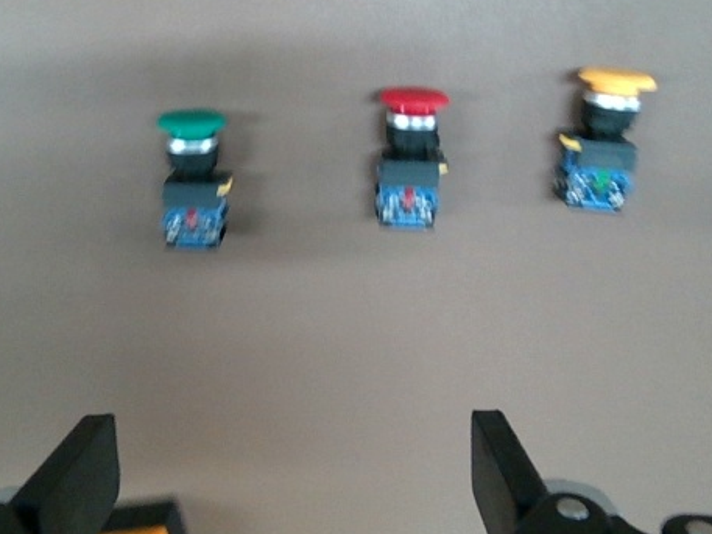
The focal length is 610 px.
Prompt: Would the gripper still be short of the green-capped button at (192, 175) after advancing 9 cm in the direction it points? (Y/N)
Response: Y.

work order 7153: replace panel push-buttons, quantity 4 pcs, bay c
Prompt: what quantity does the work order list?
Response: 4 pcs

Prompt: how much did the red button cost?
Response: there's no way to tell its price from the photo.

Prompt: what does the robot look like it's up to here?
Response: it seems to be getting ready to pick up one of the push-buttons laid out in front of the gripper.

Prompt: How far do I shift left or right to line up with the green-capped button at (192, 175)?
Response: Left: 7 cm.

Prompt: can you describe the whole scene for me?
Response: three push-button switches with green, red and yellow caps are lying spread out on a plain greyish surface. each has a dark body with a blue part at the end opposite the cap. the dark fingers of a gripper poke in at the bottom, with a bit of something black and orange near the left one.

